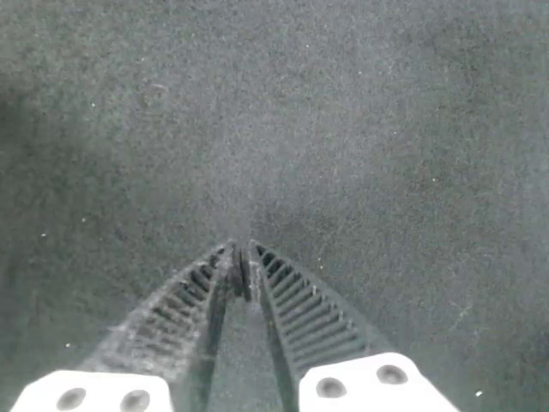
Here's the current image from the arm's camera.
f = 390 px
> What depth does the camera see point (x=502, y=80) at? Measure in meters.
Roughly 0.155 meters.
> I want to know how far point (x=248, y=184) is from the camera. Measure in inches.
Looks like 5.8 inches.
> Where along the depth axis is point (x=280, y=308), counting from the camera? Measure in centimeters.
Roughly 9.9 centimeters.
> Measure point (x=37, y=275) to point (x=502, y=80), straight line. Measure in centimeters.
Just about 19.2 centimeters.
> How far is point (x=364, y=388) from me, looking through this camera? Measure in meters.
I'd estimate 0.074 meters.
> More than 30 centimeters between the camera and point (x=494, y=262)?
nope
